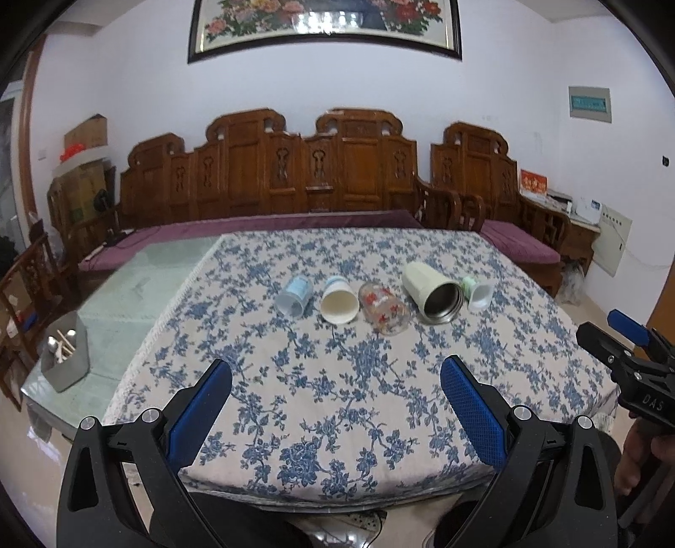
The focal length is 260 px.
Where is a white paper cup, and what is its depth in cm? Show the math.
Pixel: (338, 309)
Edge pixels: (322, 296), (359, 305)
Span in pixels = √((359 - 322)² + (305 - 296)²) = 38 px
Real span ≈ 6.8 cm
Distance = focal length × real span / span in pixels = 260 × 6.8 / 38 = 46.5 cm
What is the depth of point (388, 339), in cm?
43.8
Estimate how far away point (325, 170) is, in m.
1.419
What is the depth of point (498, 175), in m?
1.416
